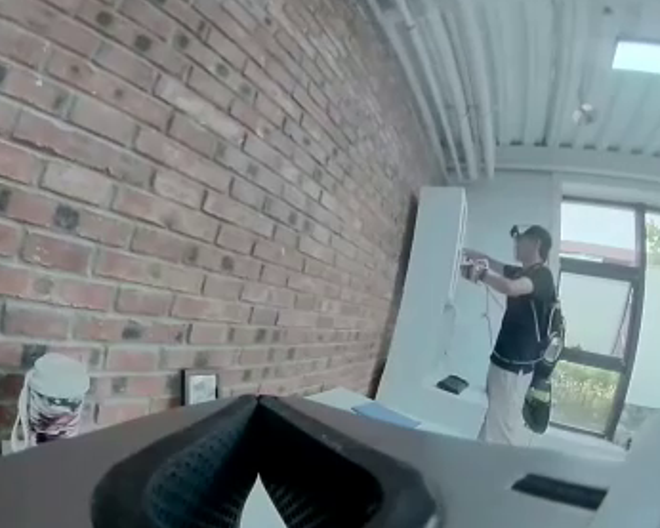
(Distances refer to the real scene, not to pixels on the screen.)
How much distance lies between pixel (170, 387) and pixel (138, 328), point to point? Approx. 17.3 cm
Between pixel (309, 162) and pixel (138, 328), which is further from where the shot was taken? Pixel (309, 162)
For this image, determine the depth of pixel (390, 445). Approx. 8.1 cm
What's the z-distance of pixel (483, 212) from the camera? Approx. 276.6 cm
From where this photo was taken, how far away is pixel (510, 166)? Approx. 268.9 cm
